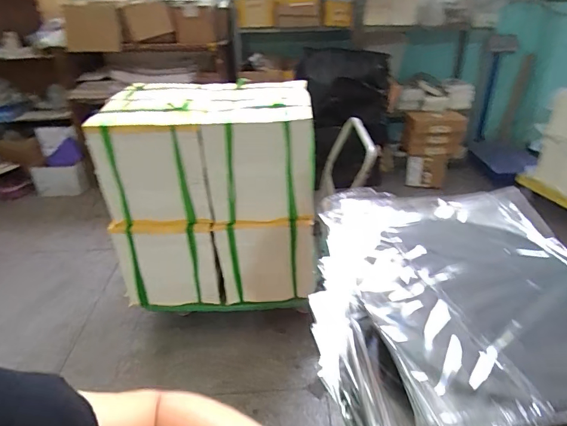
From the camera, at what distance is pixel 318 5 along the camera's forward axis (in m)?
2.349

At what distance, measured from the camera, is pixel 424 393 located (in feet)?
0.998

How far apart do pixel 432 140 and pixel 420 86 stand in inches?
17.55

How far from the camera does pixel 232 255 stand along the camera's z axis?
5.095 ft

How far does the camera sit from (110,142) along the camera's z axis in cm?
135.3

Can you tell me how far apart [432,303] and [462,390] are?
0.084m

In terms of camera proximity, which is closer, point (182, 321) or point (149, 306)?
point (149, 306)

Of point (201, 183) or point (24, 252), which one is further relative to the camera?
point (24, 252)

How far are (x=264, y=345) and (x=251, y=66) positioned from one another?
5.687 feet

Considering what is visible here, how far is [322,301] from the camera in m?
0.571

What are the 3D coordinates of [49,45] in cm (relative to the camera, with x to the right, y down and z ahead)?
(-140.4, -100.8, 243.2)

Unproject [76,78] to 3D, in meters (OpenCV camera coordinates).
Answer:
(-1.276, -0.826, 2.488)

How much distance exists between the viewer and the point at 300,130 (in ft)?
4.303

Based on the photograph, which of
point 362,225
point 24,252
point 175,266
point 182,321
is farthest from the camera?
point 24,252

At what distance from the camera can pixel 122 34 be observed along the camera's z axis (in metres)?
2.211

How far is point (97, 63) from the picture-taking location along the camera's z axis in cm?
241.7

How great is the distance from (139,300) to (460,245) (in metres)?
1.488

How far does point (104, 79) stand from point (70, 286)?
1307 mm

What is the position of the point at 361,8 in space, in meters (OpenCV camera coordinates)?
(0.463, -1.206, 2.320)

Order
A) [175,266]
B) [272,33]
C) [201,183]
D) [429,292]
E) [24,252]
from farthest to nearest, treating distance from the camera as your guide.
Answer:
[272,33] → [24,252] → [175,266] → [201,183] → [429,292]

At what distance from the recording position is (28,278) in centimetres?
217.2

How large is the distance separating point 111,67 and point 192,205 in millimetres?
1544

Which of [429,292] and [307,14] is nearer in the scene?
[429,292]
